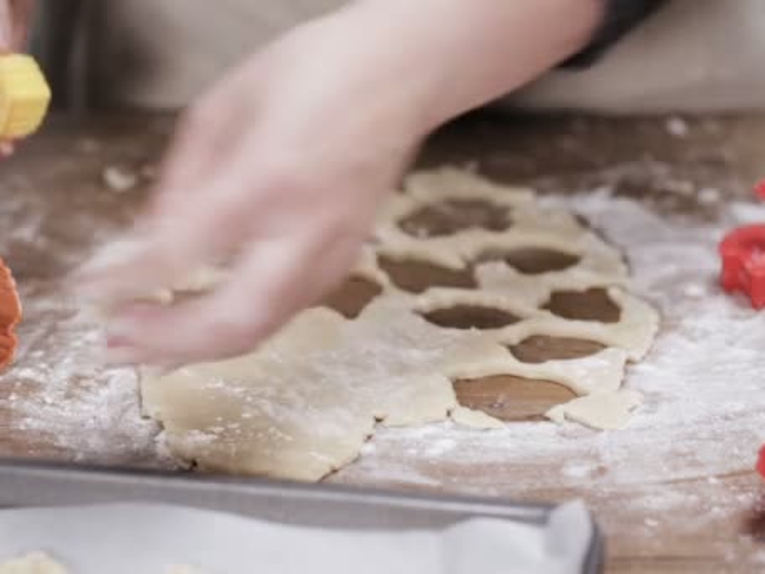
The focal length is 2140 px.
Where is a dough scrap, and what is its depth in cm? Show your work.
Pixel: (408, 349)
Endpoints: (166, 435), (624, 264)
Apparent span = sqrt((624 - 166)**2 + (435 - 264)**2) = 489 px
Physical span ~ 23.2 cm
Distance from the camera = focal length * physical span / apparent span = 2140 * 23.2 / 489 = 101.5 cm
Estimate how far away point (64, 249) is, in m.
1.148
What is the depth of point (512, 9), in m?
0.946
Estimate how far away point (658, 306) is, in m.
1.063
